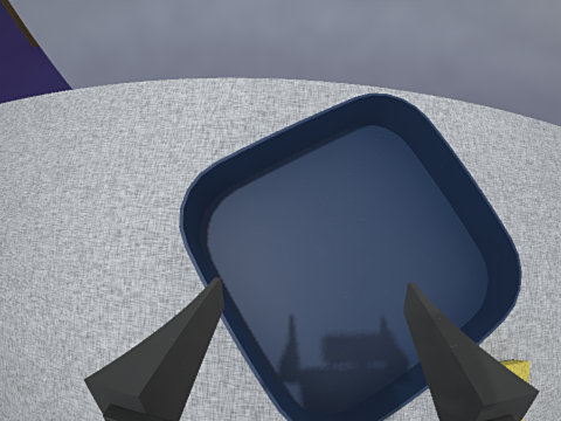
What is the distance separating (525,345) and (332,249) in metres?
0.309

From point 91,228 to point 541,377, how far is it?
0.660m

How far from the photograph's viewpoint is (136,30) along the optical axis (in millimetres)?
607

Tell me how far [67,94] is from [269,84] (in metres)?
0.368

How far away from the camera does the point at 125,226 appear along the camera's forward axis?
14.37 inches

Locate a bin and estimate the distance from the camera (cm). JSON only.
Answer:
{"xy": [347, 254], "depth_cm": 34.7}

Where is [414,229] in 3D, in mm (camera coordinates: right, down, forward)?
(163, 24, 355)

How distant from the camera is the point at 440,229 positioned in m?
0.354

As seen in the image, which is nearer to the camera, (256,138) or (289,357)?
(289,357)

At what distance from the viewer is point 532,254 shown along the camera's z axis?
0.341 metres

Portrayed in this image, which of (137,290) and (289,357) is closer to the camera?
(289,357)

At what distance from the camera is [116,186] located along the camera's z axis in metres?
0.382

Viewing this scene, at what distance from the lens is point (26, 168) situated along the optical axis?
0.397m

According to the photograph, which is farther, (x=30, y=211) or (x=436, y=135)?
(x=30, y=211)

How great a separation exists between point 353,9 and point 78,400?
81.6 centimetres

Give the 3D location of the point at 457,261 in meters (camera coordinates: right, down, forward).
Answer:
(0.220, 0.064, 0.341)

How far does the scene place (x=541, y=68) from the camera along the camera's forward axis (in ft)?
1.806

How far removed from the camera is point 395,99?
34.0 cm
